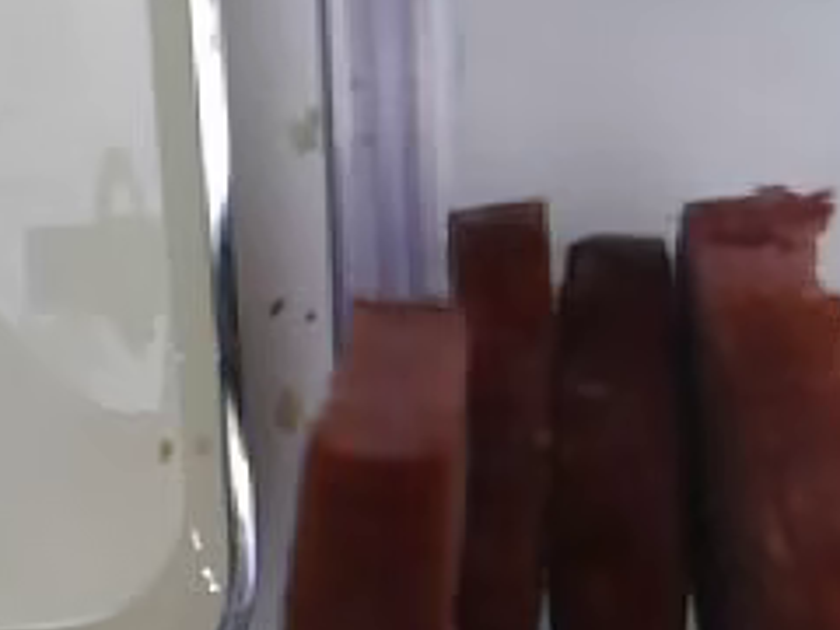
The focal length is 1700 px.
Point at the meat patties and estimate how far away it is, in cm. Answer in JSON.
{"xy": [617, 505], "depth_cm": 16.0}
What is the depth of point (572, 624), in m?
0.164
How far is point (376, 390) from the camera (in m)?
0.118
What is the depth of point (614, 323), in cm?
16.5
